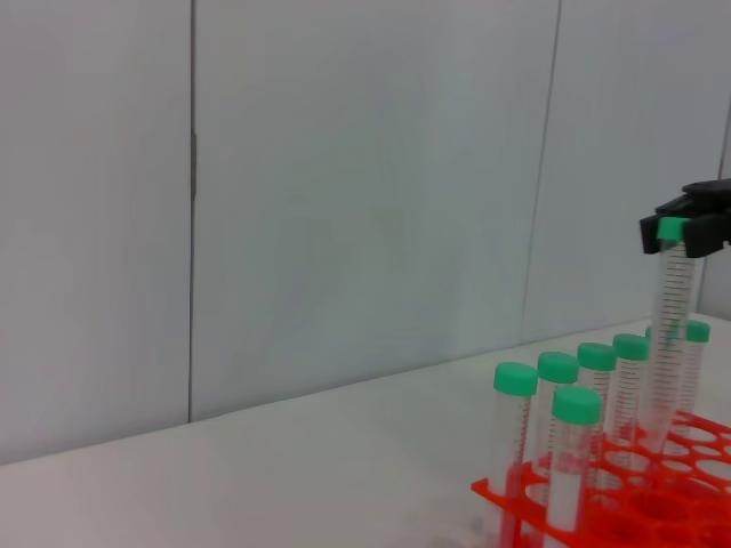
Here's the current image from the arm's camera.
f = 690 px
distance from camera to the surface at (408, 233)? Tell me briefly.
Measured from the camera, the surface at (408, 233) is 64.7 centimeters away.

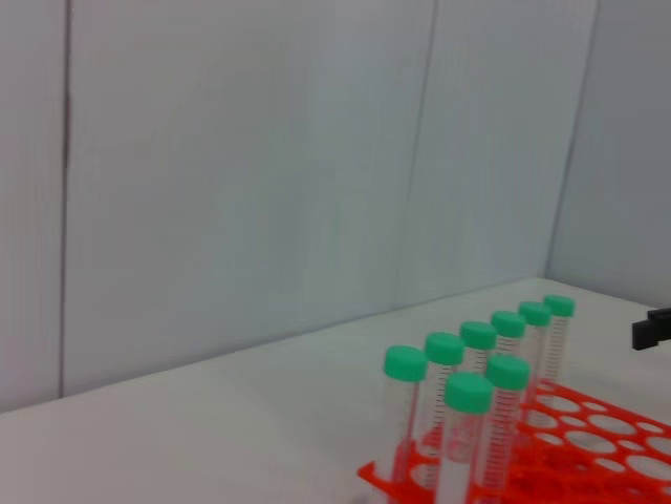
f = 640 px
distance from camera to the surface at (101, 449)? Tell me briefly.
Measured from the camera, the surface at (101, 449) is 42.2 centimeters away.

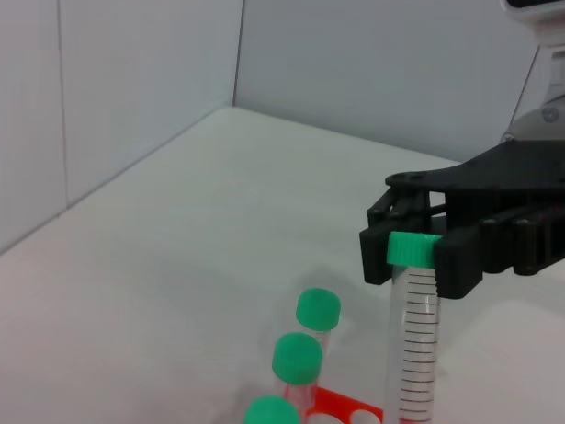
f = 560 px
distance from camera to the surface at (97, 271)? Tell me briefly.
Measured from the camera, the surface at (97, 271) is 44.4 centimeters away.

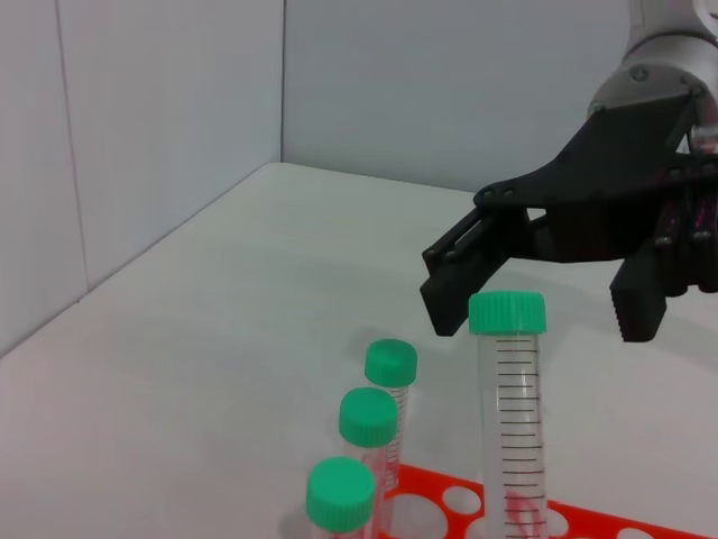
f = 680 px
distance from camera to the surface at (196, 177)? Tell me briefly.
Measured from the camera, the surface at (196, 177) is 64.2 centimeters away.

